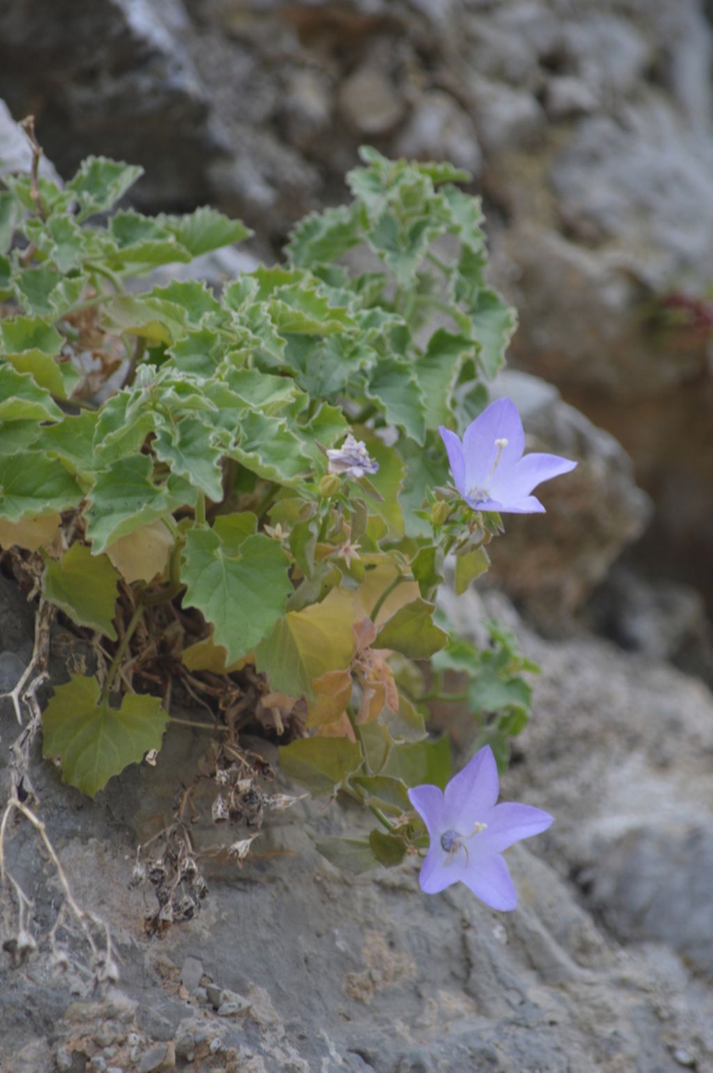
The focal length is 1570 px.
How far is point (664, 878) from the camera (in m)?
0.554
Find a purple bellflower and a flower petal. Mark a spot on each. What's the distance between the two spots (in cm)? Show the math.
Purple bellflower: pixel (473, 832), depth ≈ 40.5 cm
Flower petal: pixel (487, 445), depth ≈ 42.2 cm
Difference across the image ≈ 10.1 cm
Depth difference = 42.2 − 40.5 = 1.7 cm
Total distance = √(difference across the image² + depth difference²) = √(10.1² + 1.7²) = 10.2 cm
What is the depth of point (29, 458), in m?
0.401
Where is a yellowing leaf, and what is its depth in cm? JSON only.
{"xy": [99, 732], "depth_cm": 40.8}
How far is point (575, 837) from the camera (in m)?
0.598
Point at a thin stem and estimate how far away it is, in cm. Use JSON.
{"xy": [121, 651], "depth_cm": 42.4}
